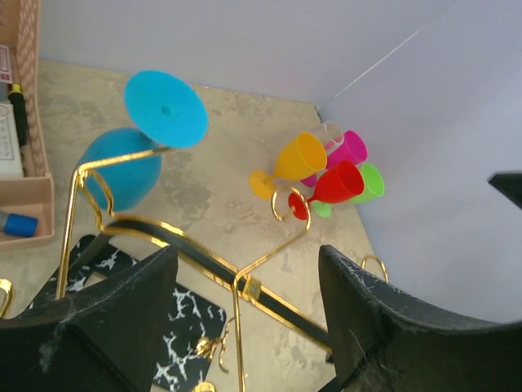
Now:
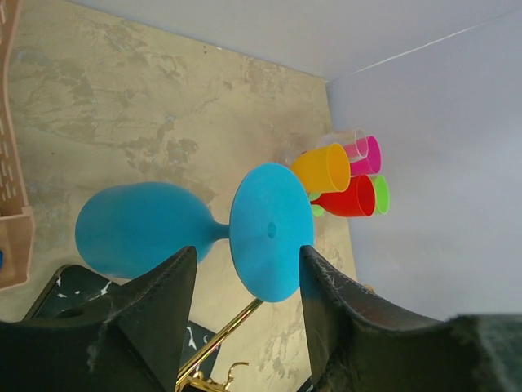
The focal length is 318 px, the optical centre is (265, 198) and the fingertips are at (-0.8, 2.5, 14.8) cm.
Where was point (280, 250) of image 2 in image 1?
[178, 122]
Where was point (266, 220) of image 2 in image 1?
[159, 102]
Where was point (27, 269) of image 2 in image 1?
[52, 226]
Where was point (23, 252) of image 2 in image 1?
[49, 212]
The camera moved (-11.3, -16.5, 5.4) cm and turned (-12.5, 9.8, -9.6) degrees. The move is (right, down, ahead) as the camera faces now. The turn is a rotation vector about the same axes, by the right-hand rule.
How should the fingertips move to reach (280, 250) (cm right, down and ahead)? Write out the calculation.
Match in image 1: (178, 122)
Lens distortion: small
With the camera's turn undone = (178, 122) rotated by (12.5, -9.8, 9.6) degrees = (128, 14)
Disparity in y = 14 - 250 = -236 px
Pixels from centre = 14 - 198 = -184 px
Depth = (focal length × move down - pixels from centre × move ahead) / disparity = (318 × (-16.5) - (-184) × 5.4) / (-236) = (-5247 - (-993.6)) / (-236) = -4253.4 / (-236) = 18.0 cm
Right of the camera = (x - centre x) × depth / focal length = (280 - 265) × 18.0 / 318 = 0.8 cm
Down from the camera = (y - centre y) × depth / focal length = (250 - 198) × 18.0 / 318 = 2.9 cm
Offset = (right, down, depth) - fingertips = (0.8, 2.9, 18.0) - (-0.8, 2.5, 14.8) = (1.6, 0.4, 3.2) cm
If I closed now, would that point be between the fingertips? no
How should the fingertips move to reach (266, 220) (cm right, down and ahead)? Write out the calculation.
Match in image 1: (159, 102)
Lens distortion: small
With the camera's turn undone = (159, 102) rotated by (12.5, -9.8, 9.6) degrees = (106, -17)
Disparity in y = -17 - 220 = -237 px
Pixels from centre = -17 - 198 = -215 px
Depth = (focal length × move down - pixels from centre × move ahead) / disparity = (318 × (-16.5) - (-215) × 5.4) / (-237) = (-5247 - (-1161)) / (-237) = -4086 / (-237) = 17.2 cm
Right of the camera = (x - centre x) × depth / focal length = (266 - 265) × 17.2 / 318 = 0.1 cm
Down from the camera = (y - centre y) × depth / focal length = (220 - 198) × 17.2 / 318 = 1.2 cm
Offset = (right, down, depth) - fingertips = (0.1, 1.2, 17.2) - (-0.8, 2.5, 14.8) = (0.9, -1.3, 2.4) cm
If I closed now, would that point be between the fingertips? no
